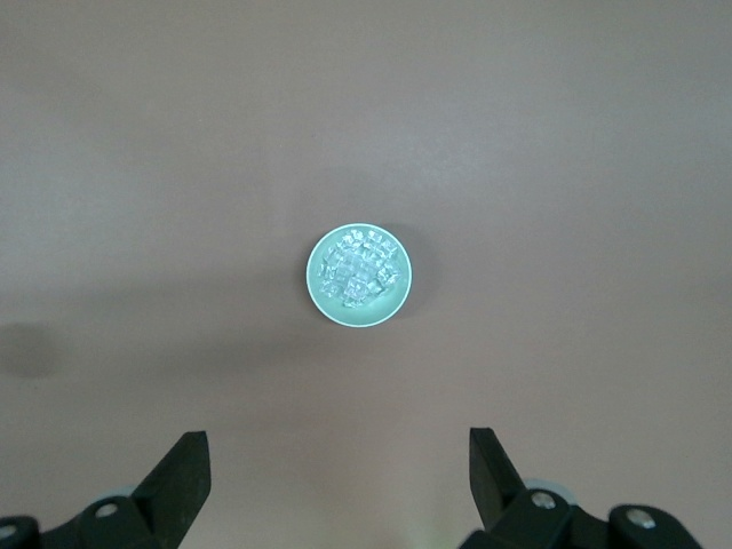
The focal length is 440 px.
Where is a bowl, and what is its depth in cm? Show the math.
Position in the image: (357, 300)
Opposite edges: (305, 275), (411, 275)
Span in pixels = 411 − 305 = 106 px
Real span ≈ 13.6 cm
Distance = focal length × real span ÷ span in pixels = 440 × 13.6 ÷ 106 = 56.5 cm
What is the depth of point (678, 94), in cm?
58.8
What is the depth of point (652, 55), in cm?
58.0
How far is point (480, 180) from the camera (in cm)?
60.3
